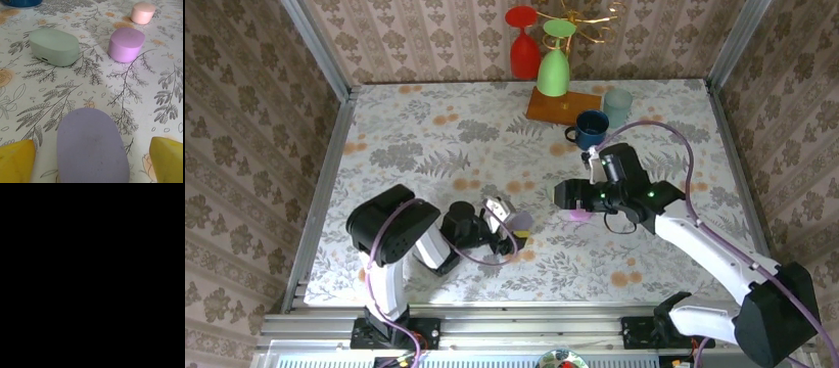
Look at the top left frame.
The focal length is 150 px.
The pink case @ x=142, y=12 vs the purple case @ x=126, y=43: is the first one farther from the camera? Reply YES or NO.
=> YES
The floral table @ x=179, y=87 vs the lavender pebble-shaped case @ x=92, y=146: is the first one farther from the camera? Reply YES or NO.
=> YES
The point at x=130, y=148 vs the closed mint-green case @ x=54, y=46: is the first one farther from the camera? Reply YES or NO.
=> NO
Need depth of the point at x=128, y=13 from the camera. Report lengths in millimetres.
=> 321 millimetres
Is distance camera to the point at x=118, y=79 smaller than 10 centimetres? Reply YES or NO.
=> NO
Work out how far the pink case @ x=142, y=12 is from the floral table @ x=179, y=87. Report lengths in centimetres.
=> 16.8 centimetres
